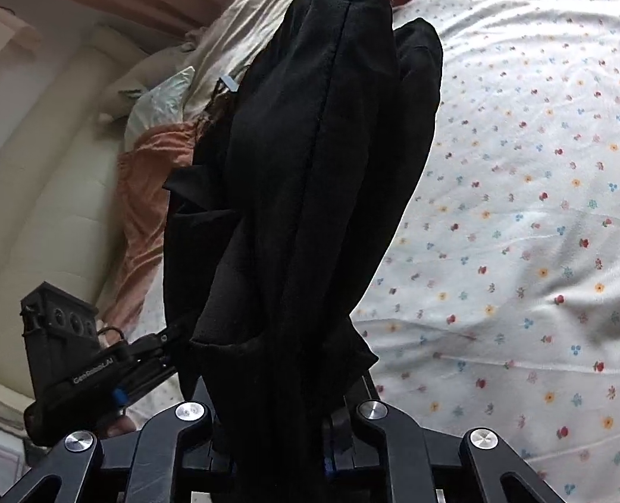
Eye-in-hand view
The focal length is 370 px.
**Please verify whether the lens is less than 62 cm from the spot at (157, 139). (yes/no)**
No

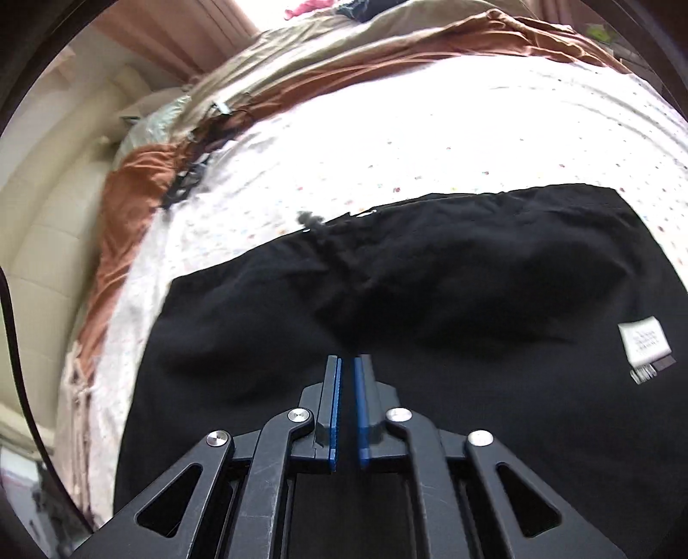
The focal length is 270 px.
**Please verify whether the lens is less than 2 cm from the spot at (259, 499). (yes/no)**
No

